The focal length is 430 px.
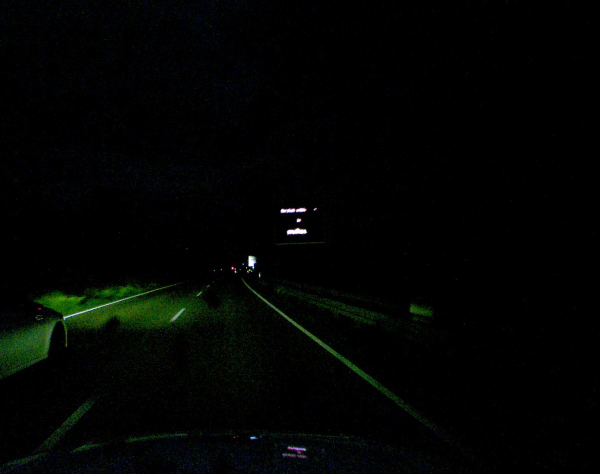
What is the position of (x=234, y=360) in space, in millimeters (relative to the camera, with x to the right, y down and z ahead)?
(-1074, 2016, 6956)

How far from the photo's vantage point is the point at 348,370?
21.3 feet

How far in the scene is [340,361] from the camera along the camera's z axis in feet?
23.4

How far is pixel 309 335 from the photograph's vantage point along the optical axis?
9.76 m

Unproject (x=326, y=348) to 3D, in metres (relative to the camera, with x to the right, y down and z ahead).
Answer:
(0.47, 2.07, 8.23)

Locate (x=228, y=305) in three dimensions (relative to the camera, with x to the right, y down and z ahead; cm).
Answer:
(-292, 280, 1744)

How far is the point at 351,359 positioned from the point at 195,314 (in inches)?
317

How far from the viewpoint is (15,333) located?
503 cm

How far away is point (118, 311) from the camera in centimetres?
1479

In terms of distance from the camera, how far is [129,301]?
64.0 ft

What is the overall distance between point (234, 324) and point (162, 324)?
2073mm

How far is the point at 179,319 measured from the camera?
493 inches

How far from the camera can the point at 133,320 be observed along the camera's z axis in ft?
40.0

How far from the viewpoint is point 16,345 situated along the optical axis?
199 inches
